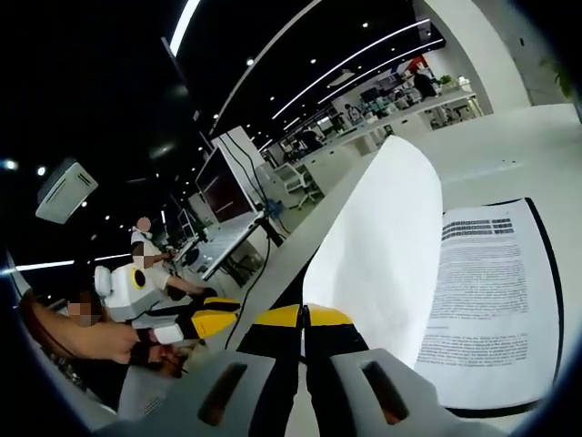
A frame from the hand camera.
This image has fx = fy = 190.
Relative to the camera, is the spot at pixel (262, 128) farther off than the spot at pixel (418, 128)?
[a] No
[b] Yes
Answer:
b
Relative to the camera, is the spot at pixel (447, 224) farther off than the spot at pixel (270, 278)?
[a] Yes
[b] No
Answer:
b
Relative to the camera, is the spot at pixel (336, 157) farther off than the spot at pixel (315, 174)?
[a] Yes
[b] No
Answer:
b
